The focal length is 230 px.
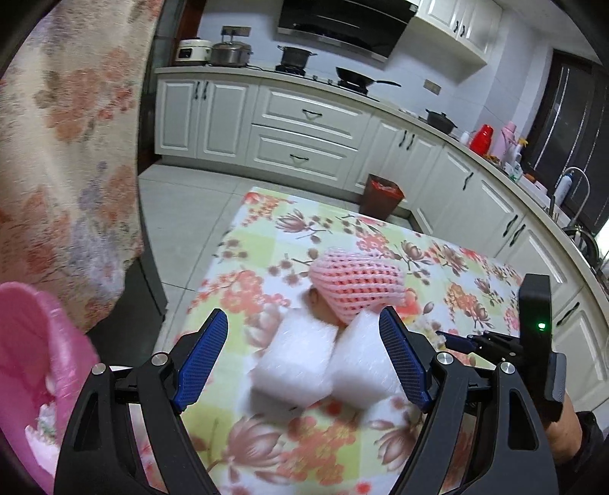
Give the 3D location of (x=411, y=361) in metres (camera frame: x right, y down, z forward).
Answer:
(0.042, 0.044, 0.079)

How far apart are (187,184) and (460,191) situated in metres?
1.766

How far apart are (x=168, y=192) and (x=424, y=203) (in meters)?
1.799

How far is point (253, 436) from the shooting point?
0.473 ft

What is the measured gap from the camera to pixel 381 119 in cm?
129.0

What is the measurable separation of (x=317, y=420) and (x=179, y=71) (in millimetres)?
1791

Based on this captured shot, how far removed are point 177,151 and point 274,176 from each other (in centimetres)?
77.7

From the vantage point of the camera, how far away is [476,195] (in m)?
1.027

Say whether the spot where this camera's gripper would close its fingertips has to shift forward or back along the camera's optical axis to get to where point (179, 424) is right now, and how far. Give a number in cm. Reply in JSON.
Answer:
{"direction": "back", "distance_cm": 8.3}

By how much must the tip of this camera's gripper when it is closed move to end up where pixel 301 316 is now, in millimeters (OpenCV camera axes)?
(-4, 26, 85)

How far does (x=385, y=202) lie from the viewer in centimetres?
148.0

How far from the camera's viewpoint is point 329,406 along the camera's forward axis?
17.9cm

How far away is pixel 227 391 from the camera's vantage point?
0.550 feet

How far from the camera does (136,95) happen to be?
0.275 m

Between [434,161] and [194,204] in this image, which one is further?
[434,161]

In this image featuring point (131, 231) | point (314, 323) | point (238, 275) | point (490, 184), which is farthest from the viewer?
point (490, 184)

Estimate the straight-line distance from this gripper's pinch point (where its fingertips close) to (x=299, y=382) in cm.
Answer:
5.2

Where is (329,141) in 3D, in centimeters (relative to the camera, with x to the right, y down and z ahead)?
(15.2, -72.4, 141.5)

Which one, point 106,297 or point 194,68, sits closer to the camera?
point 106,297

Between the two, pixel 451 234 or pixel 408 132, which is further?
pixel 408 132

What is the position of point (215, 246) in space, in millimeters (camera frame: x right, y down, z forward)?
(-446, -28, 1098)

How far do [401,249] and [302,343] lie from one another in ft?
0.922

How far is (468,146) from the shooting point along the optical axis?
3.984ft

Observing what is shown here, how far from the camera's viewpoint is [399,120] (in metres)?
1.281

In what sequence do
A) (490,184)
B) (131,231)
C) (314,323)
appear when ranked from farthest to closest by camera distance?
(490,184)
(131,231)
(314,323)

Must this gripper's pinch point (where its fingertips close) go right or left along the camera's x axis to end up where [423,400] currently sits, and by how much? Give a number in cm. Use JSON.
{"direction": "right", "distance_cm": 4.1}

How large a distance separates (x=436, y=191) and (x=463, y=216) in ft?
1.228
